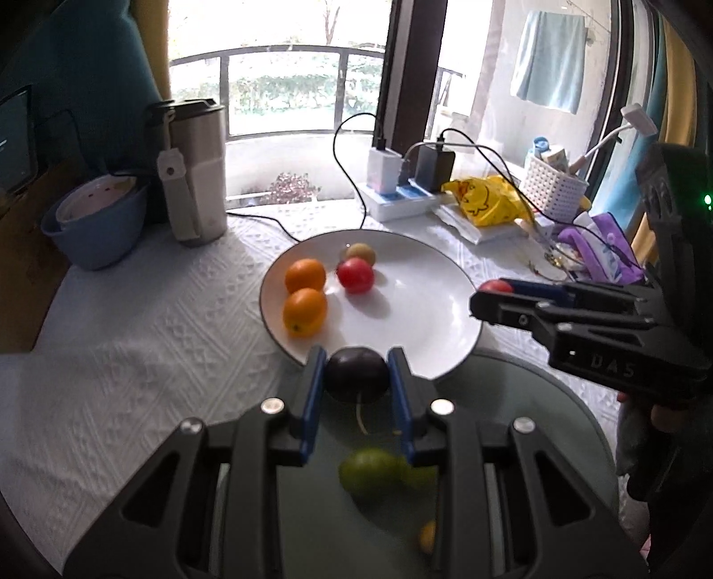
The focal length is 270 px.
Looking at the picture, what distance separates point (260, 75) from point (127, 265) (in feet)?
5.468

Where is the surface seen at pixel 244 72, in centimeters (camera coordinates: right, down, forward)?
(-67.5, -131.9, 118.7)

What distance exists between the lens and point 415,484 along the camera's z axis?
118 mm

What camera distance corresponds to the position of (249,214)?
335 mm

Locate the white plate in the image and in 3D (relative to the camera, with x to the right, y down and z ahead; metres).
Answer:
(424, 321), at (0.058, 0.028, 0.222)

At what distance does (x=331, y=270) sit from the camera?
0.839 feet

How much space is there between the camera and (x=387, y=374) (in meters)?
0.110

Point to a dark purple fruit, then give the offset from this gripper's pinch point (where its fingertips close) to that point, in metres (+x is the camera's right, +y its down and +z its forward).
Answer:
(355, 373), offset (0.001, 0.000, -0.024)

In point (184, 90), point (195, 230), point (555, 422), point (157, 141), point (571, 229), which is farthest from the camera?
point (184, 90)

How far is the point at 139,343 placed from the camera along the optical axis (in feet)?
0.569

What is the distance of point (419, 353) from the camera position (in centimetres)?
19.6

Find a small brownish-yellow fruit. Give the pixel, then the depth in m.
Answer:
(361, 252), 0.251 m

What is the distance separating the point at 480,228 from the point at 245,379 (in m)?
0.316

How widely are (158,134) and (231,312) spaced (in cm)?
18.6

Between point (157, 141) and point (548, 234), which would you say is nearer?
point (157, 141)

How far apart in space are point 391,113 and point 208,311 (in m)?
0.398

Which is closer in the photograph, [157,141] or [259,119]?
[157,141]

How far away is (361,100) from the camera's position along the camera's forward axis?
1.572m

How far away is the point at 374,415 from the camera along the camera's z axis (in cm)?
16.5

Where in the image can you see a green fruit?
(369, 474)

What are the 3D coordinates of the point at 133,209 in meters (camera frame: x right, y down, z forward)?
(-0.239, -0.084, 0.214)
